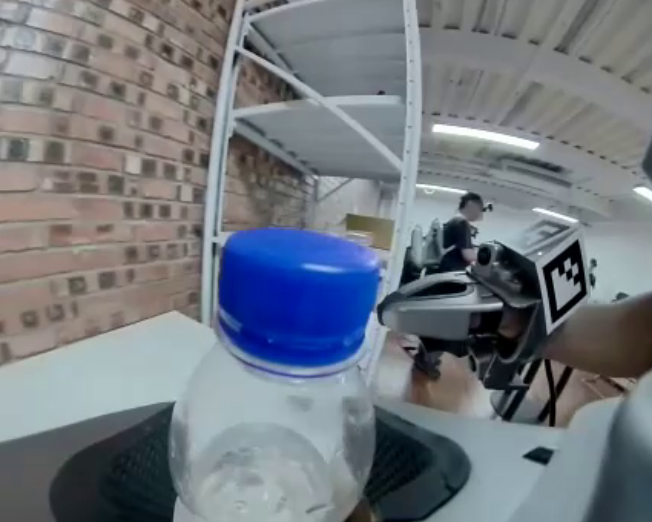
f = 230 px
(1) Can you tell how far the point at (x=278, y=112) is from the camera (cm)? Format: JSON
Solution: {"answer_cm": 66.8}
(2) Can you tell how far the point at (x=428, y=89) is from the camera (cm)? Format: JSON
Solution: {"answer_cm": 257.9}
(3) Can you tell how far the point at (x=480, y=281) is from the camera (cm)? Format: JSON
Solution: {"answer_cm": 21.9}
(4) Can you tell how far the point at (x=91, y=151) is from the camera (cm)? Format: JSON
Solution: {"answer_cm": 34.1}
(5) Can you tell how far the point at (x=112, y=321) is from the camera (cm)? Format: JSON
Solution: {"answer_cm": 45.3}
